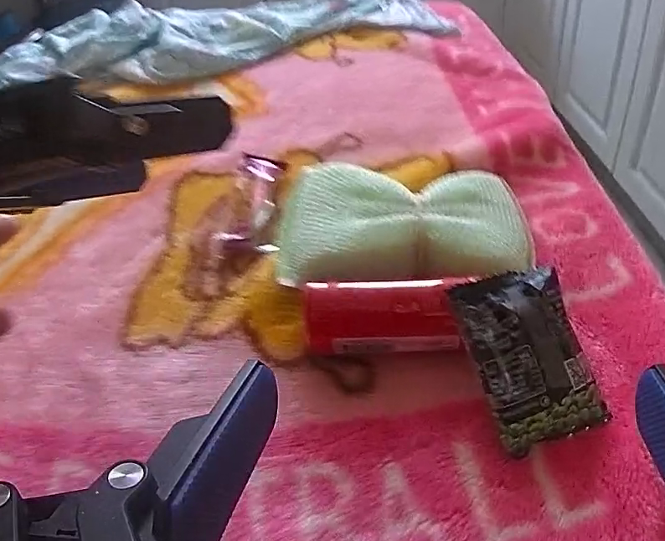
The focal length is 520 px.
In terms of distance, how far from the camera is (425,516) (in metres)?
0.180

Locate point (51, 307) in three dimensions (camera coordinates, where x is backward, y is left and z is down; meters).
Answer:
(-0.285, 0.177, 0.025)

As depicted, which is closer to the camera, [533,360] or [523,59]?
[533,360]

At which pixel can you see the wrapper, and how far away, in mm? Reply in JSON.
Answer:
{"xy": [256, 208], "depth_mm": 315}

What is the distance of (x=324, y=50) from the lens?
542 millimetres

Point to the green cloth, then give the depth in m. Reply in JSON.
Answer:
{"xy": [401, 221], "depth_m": 0.252}

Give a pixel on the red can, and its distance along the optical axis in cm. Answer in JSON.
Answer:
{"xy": [385, 326], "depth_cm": 22.4}

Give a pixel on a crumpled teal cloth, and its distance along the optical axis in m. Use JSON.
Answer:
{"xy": [193, 38], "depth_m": 0.562}

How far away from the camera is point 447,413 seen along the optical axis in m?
0.212

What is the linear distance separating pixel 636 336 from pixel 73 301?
0.316 metres

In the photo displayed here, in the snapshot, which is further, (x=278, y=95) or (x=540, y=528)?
(x=278, y=95)

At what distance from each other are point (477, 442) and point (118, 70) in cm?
55.2

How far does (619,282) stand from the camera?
0.249m

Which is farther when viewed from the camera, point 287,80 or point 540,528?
point 287,80

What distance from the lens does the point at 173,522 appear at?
2.97 inches

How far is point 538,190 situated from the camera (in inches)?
12.54

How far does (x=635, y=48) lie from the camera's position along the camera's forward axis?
882 mm

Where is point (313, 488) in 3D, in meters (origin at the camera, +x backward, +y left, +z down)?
(-0.194, 0.011, 0.087)

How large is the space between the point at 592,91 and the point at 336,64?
916 mm

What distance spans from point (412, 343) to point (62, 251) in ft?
0.821

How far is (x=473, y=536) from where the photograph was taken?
0.170 m

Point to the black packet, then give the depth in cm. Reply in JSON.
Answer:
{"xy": [528, 359], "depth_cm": 19.5}
